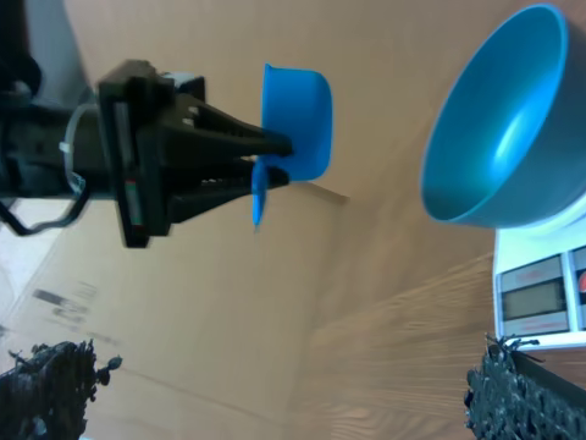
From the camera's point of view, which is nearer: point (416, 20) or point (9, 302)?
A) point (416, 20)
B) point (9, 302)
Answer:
A)
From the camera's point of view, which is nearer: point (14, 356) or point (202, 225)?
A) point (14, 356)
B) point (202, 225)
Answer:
A)
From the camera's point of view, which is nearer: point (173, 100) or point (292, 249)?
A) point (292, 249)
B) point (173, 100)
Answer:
B)
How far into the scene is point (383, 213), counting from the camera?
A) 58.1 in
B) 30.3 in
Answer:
B)
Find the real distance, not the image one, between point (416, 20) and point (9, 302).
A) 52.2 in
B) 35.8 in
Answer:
B)
